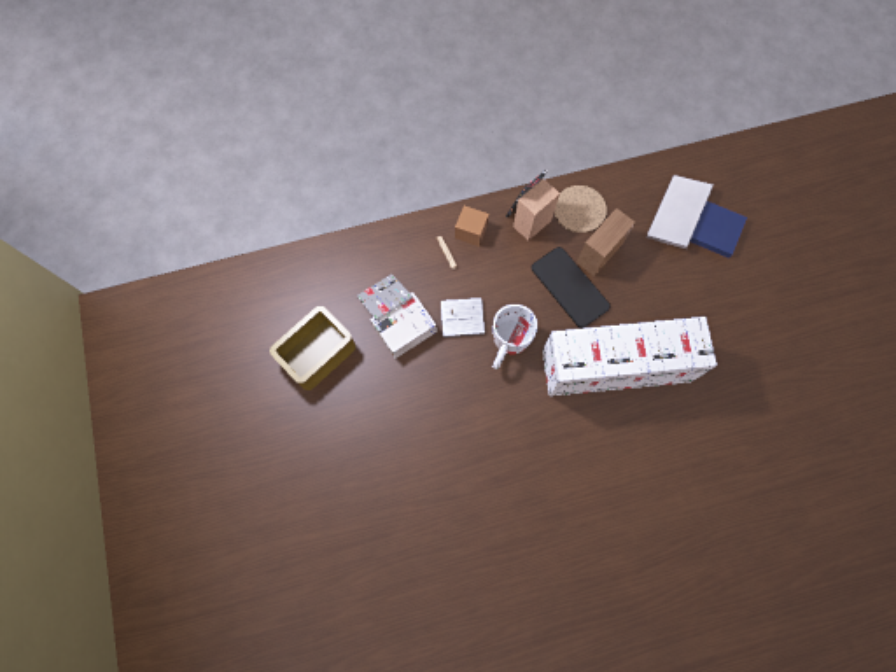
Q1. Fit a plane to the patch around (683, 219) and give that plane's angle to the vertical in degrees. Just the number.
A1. 76

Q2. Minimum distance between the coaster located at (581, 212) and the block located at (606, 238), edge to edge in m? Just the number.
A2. 0.013

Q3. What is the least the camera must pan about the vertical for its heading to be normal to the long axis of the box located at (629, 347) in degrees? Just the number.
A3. 6

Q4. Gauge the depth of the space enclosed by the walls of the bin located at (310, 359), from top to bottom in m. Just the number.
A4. 0.049

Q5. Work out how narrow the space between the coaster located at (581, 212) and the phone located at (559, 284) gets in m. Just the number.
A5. 0.040

